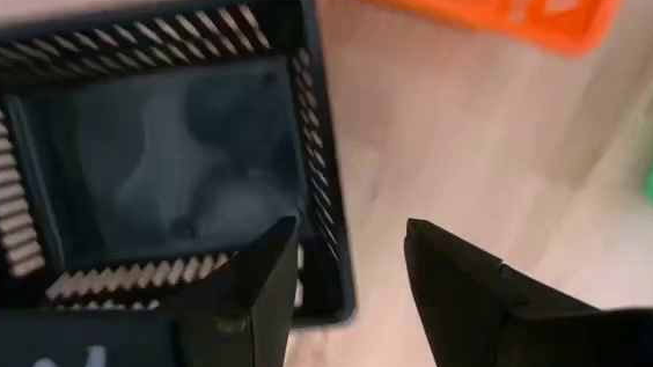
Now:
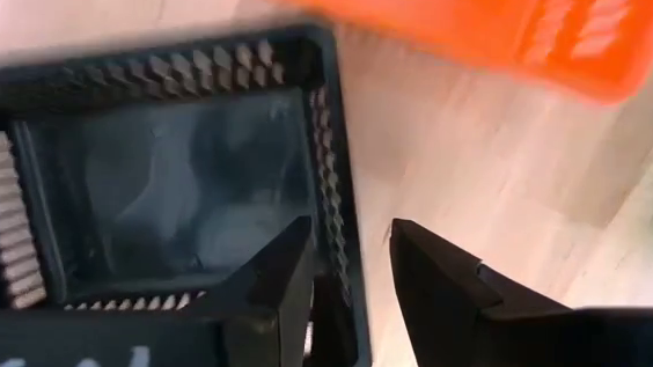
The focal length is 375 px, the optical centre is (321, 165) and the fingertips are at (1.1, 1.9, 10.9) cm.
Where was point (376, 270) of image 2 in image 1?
[361, 234]
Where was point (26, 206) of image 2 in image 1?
[21, 177]
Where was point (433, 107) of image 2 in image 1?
[413, 70]
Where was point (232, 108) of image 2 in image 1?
[219, 76]
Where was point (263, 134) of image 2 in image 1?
[251, 104]
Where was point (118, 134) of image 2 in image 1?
[111, 98]
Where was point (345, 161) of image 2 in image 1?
[328, 127]
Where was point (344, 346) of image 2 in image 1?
[329, 296]
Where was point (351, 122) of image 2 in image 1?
[333, 86]
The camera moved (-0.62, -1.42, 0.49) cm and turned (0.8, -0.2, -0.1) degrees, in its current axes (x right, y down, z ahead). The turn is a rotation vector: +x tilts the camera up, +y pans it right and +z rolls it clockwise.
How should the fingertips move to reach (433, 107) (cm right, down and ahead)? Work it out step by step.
In image 1: (413, 70)
Lens distortion: small
With the camera's turn undone = (413, 70) rotated by (-0.8, 0.2, 0.1) degrees = (414, 76)
Shift in y = 76 - 107 = -31 px
Pixels from centre = 76 - 165 = -89 px
Depth = (focal length * move down - pixels from centre * move ahead) / shift = (375 * (-1.42) - (-89) * 0.49) / (-31) = (-532.5 - (-43.61)) / (-31) = -488.89 / (-31) = 15.8 cm
Right of the camera = (x - centre x) * depth / focal length = (433 - 321) * 15.8 / 375 = 4.7 cm
Down from the camera = (y - centre y) * depth / focal length = (107 - 165) * 15.8 / 375 = -2.4 cm
From the fingertips = (right, down, depth) - fingertips = (4.7, -2.4, 15.8) - (1.1, 1.9, 10.9) = (3.6, -4.3, 4.9) cm
Would the fingertips close on that exact spot? no
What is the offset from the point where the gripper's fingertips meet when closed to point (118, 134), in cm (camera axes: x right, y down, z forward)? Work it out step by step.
In image 1: (111, 98)
Lens distortion: small
With the camera's turn undone = (111, 98) rotated by (-0.8, 0.2, 0.1) degrees = (113, 103)
Shift in y = 103 - 134 = -31 px
Pixels from centre = 103 - 165 = -62 px
Depth = (focal length * move down - pixels from centre * move ahead) / shift = (375 * (-1.42) - (-62) * 0.49) / (-31) = (-532.5 - (-30.38)) / (-31) = -502.12 / (-31) = 16.2 cm
Right of the camera = (x - centre x) * depth / focal length = (118 - 321) * 16.2 / 375 = -8.8 cm
Down from the camera = (y - centre y) * depth / focal length = (134 - 165) * 16.2 / 375 = -1.3 cm
From the fingertips = (right, down, depth) - fingertips = (-8.8, -1.3, 16.2) - (1.1, 1.9, 10.9) = (-9.9, -3.2, 5.3) cm
Would the fingertips close on that exact spot? no
